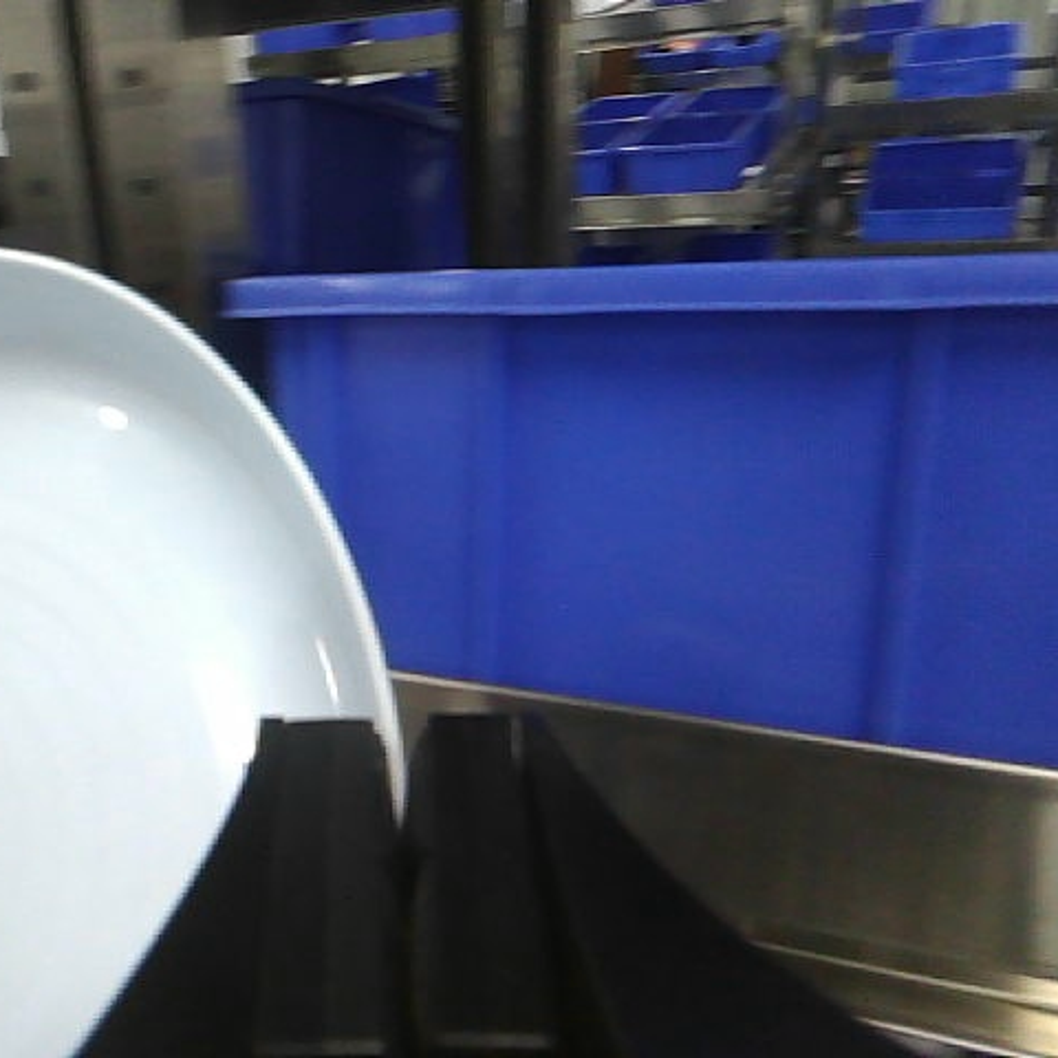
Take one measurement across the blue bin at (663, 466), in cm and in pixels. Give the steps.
Actual span ≈ 15.7 cm
Opposite edges: (663, 267), (663, 706)
Apparent span = 706 − 267 = 439 px
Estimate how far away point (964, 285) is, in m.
0.310
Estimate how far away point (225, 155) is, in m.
0.546
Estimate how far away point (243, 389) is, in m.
0.169
